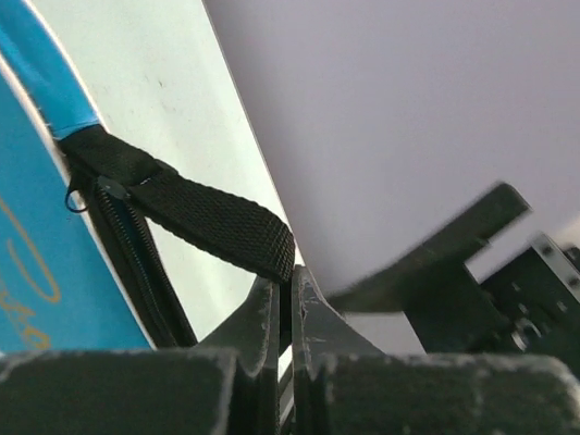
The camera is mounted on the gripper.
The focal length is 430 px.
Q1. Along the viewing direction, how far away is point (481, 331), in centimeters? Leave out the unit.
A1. 23.3

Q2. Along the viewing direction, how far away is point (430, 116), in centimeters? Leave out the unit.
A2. 67.2

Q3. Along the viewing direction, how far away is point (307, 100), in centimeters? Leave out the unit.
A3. 73.6

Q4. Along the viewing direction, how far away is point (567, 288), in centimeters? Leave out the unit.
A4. 20.9

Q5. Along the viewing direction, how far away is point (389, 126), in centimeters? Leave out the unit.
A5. 70.2

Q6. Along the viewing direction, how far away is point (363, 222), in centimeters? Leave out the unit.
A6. 78.8

